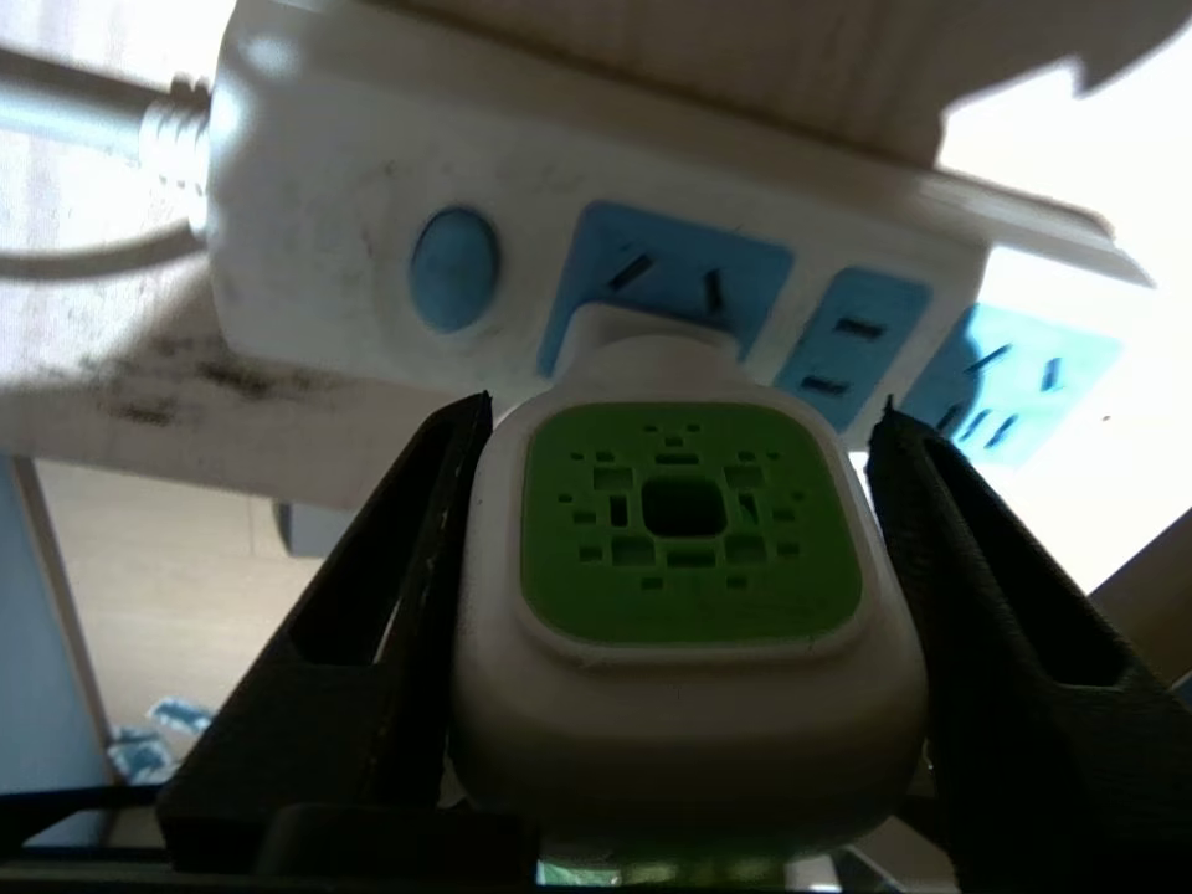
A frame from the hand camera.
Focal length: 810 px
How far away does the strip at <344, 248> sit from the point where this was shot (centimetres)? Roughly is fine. 13 centimetres
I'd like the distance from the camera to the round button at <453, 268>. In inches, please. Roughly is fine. 5 inches
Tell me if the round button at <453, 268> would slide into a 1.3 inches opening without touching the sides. yes
